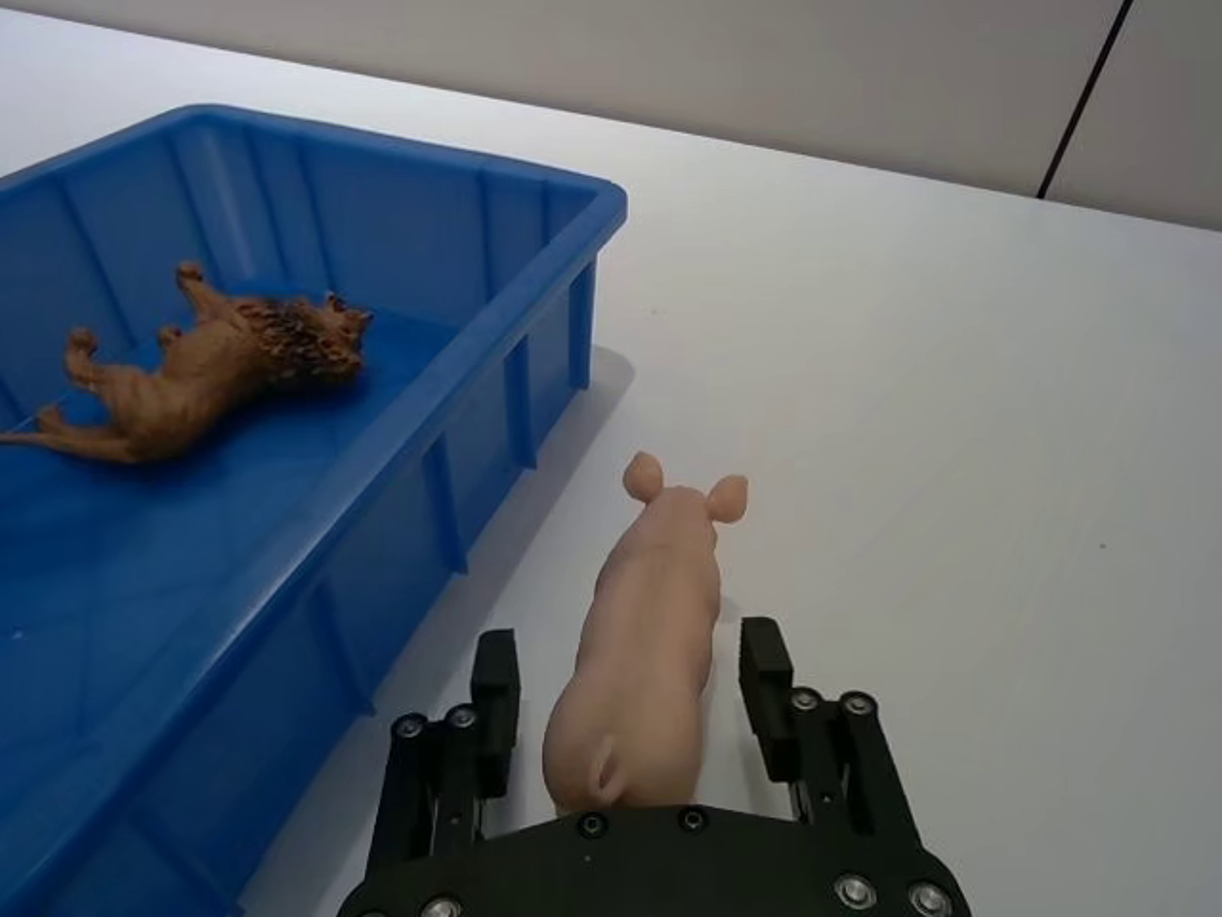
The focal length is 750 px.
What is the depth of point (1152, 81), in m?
0.39
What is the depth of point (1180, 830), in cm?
17.5
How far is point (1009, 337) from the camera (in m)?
0.33
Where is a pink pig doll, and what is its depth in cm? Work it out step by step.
Location: (659, 554)
Opposite edges: (584, 628), (712, 650)
Size in the image = sqrt((712 - 584)^2 + (650 - 628)^2) = 130 px
Real size: about 2.8 cm
Depth = focal length * real size / size in the image = 750 * 2.8 / 130 = 16.2 cm
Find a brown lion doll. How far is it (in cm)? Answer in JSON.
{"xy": [201, 365], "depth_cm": 23.7}
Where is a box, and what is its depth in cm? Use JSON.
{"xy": [573, 201], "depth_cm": 25.0}
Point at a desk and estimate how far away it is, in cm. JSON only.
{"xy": [917, 419], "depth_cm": 28.4}
